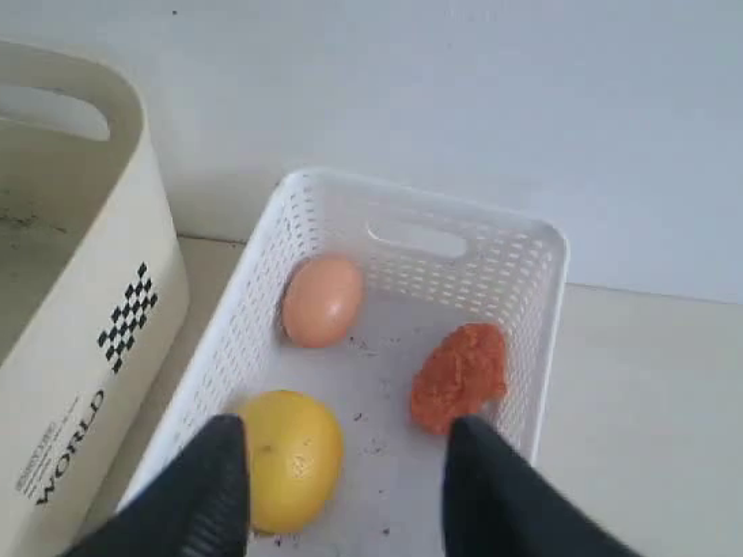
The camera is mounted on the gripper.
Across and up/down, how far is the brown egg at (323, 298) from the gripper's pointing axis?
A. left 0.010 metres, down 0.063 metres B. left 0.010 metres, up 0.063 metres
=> A
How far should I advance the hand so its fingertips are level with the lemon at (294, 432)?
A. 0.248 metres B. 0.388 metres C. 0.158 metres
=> C
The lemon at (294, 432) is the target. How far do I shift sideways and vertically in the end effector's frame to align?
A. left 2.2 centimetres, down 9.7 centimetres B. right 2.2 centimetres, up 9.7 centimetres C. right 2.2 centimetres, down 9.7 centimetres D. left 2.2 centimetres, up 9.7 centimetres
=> A
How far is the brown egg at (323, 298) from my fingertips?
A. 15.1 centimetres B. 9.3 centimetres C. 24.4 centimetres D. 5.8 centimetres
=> C
